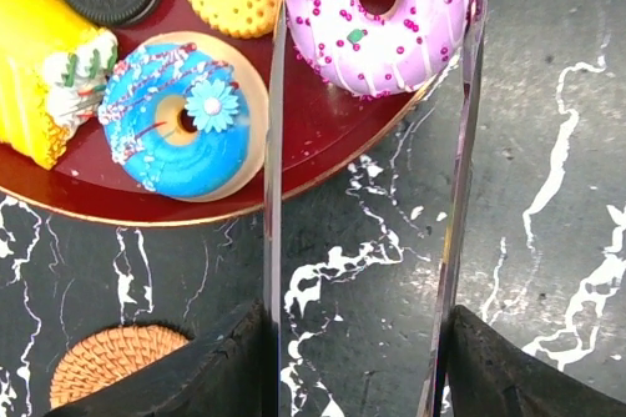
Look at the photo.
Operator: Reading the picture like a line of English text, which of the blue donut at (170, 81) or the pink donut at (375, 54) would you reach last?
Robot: The pink donut
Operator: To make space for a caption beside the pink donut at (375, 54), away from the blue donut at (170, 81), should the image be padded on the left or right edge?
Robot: Right
